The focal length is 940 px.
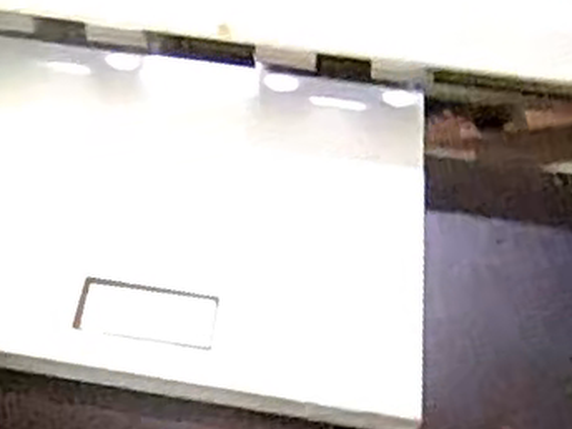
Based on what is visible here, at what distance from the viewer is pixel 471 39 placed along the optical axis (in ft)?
2.450

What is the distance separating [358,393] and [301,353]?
45 mm

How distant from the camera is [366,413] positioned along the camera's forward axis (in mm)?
628

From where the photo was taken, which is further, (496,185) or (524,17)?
(496,185)

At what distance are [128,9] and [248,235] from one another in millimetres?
211

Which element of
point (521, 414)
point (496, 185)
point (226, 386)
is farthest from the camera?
point (496, 185)

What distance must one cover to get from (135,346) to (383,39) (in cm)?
31.2

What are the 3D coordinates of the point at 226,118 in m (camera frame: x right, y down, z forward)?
(-0.049, -0.080, 0.782)

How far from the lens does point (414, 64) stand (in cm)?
75.4

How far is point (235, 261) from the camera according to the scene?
2.266 feet

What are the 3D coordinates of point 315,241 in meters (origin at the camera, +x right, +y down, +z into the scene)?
(0.021, 0.020, 0.713)

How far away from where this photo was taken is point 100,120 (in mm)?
765

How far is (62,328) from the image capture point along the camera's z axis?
0.631 metres

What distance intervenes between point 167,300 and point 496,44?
1.057 ft

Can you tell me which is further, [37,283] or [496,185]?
[496,185]

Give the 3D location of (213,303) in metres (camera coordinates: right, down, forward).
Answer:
(-0.051, 0.062, 0.658)

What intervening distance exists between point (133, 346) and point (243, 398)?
0.081m

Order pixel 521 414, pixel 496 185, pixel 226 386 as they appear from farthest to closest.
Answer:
pixel 496 185 > pixel 521 414 > pixel 226 386

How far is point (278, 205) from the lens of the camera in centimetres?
74.0

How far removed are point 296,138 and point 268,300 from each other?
0.557 ft

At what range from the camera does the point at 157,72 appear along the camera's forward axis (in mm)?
796

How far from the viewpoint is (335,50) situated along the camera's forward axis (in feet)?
2.485

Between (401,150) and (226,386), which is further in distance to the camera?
(401,150)
